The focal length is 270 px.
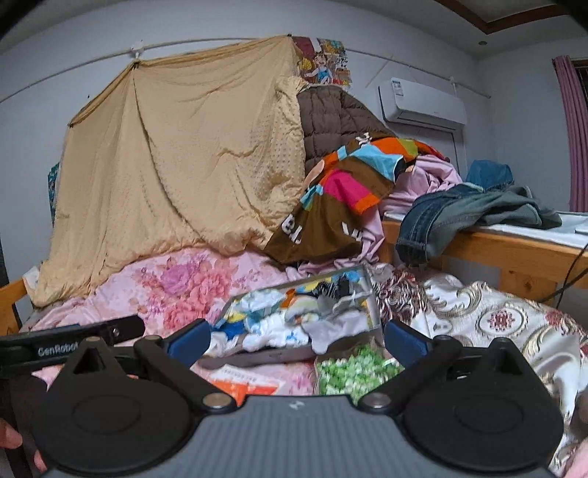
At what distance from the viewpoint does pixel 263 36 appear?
125.6 cm

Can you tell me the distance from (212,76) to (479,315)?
149.9 centimetres

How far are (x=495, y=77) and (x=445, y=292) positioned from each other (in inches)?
121.15

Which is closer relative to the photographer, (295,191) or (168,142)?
(295,191)

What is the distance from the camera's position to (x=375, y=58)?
152.9 cm

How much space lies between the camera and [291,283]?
0.68 meters

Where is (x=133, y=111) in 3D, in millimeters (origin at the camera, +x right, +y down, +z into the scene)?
(-794, -693, 1005)

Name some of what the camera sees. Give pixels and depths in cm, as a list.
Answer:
- white cloth [341,325]: 41.2 cm
- green patterned packet [352,371]: 35.5 cm
- shallow grey metal tray [257,356]: 44.9 cm

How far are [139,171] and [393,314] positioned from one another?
109.6 centimetres

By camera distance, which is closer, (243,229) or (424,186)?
(424,186)

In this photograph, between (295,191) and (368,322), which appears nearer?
(368,322)

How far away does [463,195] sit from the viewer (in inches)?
20.22

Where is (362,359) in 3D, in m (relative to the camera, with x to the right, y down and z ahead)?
(0.095, 0.152, 0.372)

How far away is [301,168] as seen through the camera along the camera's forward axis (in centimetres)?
93.7

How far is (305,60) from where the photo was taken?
133.1cm

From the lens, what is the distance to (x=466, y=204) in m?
0.47

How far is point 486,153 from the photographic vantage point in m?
2.08

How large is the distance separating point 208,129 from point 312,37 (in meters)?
0.99
